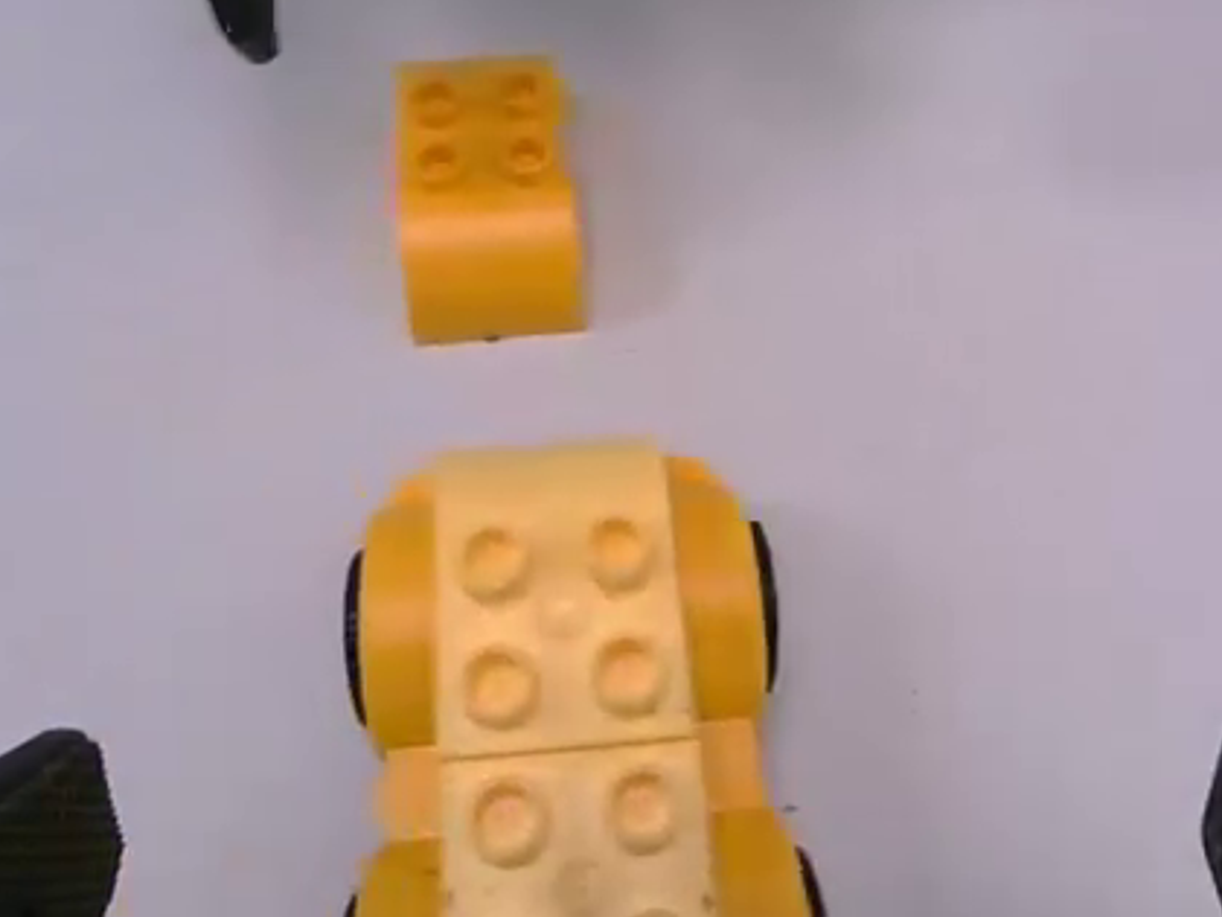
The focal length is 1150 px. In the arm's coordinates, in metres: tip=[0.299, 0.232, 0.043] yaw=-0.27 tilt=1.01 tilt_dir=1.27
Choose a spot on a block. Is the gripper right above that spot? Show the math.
Block: at (493, 216)
Going straight down, the gripper lands at: (643, 871)
Offset right in the picture ≈ -0.026 m
Offset up in the picture ≈ 0.109 m
Picture right, in the arm's axes = (cos(yaw), sin(yaw)) = (cos(-0.27), sin(-0.27)) = (0.964, -0.267)
Picture up, in the arm's axes = (-sin(yaw), cos(yaw)) = (0.267, 0.964)
Move = offset right * picture right + offset up * picture up = -0.026 * (0.964, -0.267) + 0.109 * (0.267, 0.964) = (0.004, 0.112) m
Goal = tip + move = (0.299, 0.232) + (0.004, 0.112) = (0.303, 0.344) m
Distance to move = sqrt(0.004^2 + 0.112^2) = 0.112 m
Lined up (within 0.02 m)? 0.112 >= 0.02, so no
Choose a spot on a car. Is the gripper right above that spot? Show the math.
Car: at (574, 767)
Going straight down, the gripper lands at: (643, 871)
Offset right in the picture ≈ -0.008 m
Offset up in the picture ≈ 0.011 m
Picture right, in the arm's axes = (cos(yaw), sin(yaw)) = (cos(-0.27), sin(-0.27)) = (0.964, -0.267)
Picture up, in the arm's axes = (-sin(yaw), cos(yaw)) = (0.267, 0.964)
Move = offset right * picture right + offset up * picture up = -0.008 * (0.964, -0.267) + 0.011 * (0.267, 0.964) = (-0.005, 0.013) m
Goal = tip + move = (0.299, 0.232) + (-0.005, 0.013) = (0.294, 0.245) m
Distance to move = sqrt((-0.005)^2 + 0.013^2) = 0.014 m
Lined up (within 0.02 m)? 0.014 < 0.02, so yes
